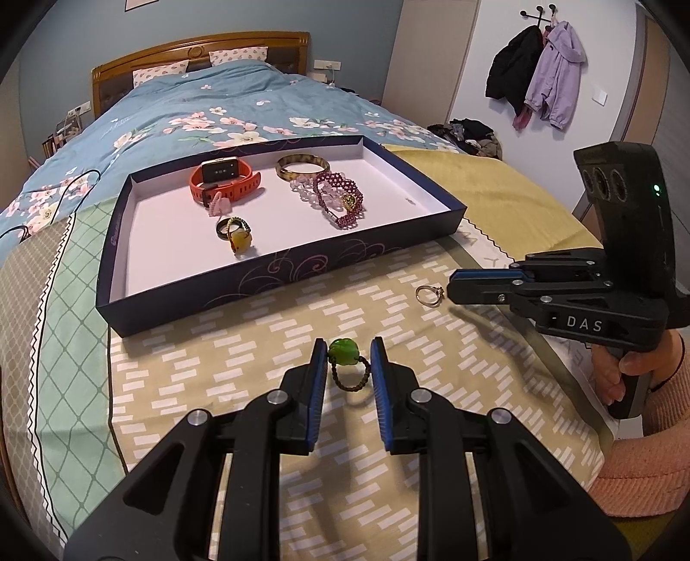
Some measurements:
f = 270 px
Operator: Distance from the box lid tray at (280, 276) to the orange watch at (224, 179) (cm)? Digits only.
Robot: 16.1
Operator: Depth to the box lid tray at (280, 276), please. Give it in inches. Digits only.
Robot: 6.4
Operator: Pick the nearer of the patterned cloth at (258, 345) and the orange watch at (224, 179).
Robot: patterned cloth
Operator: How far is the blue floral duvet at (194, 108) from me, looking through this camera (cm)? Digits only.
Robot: 63.5
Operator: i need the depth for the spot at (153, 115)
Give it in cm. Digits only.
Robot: 57.4
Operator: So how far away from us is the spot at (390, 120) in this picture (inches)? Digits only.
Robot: 35.1
